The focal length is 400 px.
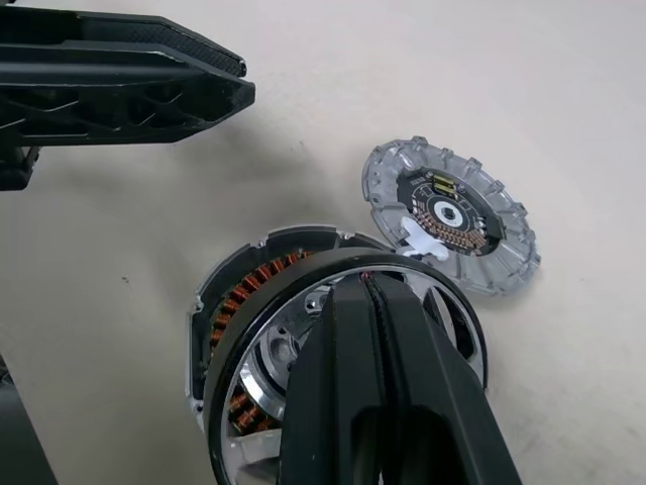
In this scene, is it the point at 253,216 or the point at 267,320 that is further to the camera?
the point at 253,216

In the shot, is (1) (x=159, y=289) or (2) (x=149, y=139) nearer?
(2) (x=149, y=139)

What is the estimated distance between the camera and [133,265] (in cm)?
17.1

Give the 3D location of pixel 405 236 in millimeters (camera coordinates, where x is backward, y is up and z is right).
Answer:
(-161, 3, 35)

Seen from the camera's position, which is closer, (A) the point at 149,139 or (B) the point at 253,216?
(A) the point at 149,139

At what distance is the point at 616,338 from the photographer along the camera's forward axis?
0.178m

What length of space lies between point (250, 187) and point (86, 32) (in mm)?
100

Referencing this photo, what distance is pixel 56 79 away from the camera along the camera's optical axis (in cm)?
9.7

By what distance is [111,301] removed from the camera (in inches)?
6.32

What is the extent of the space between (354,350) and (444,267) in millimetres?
100

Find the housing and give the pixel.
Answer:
[236, 303]

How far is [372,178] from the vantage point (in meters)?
0.177

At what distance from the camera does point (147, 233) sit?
181 millimetres

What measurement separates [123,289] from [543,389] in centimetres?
17.7

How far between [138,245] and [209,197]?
0.135ft

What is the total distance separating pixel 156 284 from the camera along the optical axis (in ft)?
0.549

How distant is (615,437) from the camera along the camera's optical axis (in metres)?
0.153

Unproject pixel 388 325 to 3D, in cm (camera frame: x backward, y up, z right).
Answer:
(-7.1, -1.5, 1.2)
